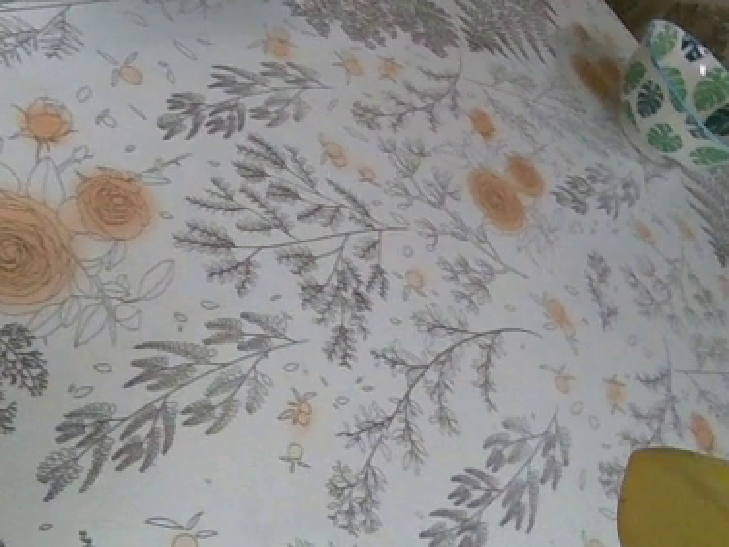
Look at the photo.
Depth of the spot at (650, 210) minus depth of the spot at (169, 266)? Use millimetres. 259 millimetres
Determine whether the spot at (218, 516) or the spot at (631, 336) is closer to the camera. The spot at (218, 516)
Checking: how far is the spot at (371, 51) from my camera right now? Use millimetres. 407 millimetres
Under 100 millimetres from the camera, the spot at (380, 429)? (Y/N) N
